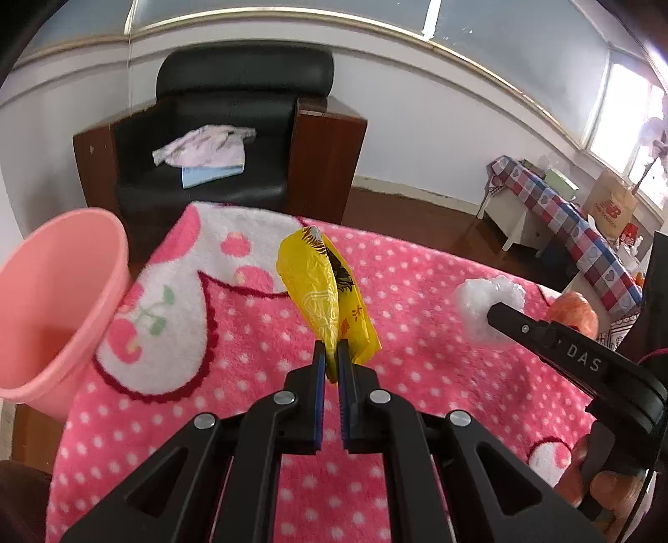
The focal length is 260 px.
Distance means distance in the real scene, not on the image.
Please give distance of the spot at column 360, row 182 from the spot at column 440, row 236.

22.5 inches.

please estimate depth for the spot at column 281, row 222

10.0 inches.

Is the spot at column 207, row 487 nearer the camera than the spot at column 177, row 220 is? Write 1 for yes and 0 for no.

1

